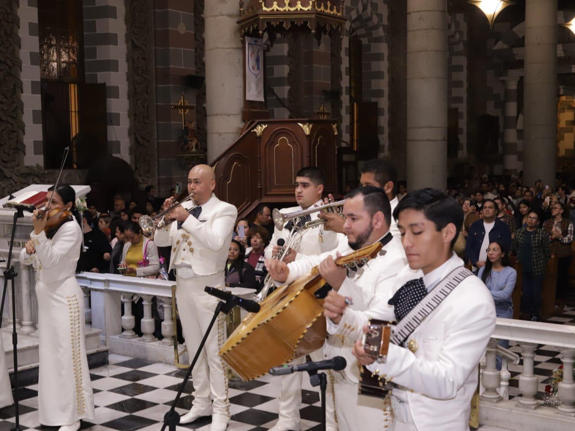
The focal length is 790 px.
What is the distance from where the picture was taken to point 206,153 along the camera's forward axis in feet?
56.2

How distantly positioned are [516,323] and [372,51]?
1841 centimetres

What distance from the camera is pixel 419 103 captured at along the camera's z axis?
15.2m

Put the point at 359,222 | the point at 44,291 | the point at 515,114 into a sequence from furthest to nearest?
the point at 515,114 > the point at 44,291 > the point at 359,222

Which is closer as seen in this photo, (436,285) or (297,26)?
(436,285)

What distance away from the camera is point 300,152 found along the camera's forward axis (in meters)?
12.2

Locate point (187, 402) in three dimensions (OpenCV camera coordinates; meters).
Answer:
(-0.86, 1.60, 6.75)

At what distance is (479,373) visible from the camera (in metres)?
6.21

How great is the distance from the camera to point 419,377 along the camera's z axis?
2.77m

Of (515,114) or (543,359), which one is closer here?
(543,359)

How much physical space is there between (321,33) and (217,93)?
8.58ft

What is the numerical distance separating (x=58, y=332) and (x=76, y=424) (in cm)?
71

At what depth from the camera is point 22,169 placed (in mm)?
14018

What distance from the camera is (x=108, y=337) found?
844 cm

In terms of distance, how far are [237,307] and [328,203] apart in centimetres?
249

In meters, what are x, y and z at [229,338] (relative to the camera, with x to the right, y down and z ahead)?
(-0.29, 0.63, 4.02)

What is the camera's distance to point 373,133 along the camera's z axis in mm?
23424

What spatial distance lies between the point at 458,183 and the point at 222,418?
816 inches

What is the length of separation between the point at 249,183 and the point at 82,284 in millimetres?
4333

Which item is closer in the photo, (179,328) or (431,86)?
(179,328)

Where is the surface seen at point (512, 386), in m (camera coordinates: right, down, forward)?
(2.10, 1.60, 7.43)

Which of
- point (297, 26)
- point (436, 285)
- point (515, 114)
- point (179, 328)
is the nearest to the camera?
point (436, 285)

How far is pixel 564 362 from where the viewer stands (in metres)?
5.84
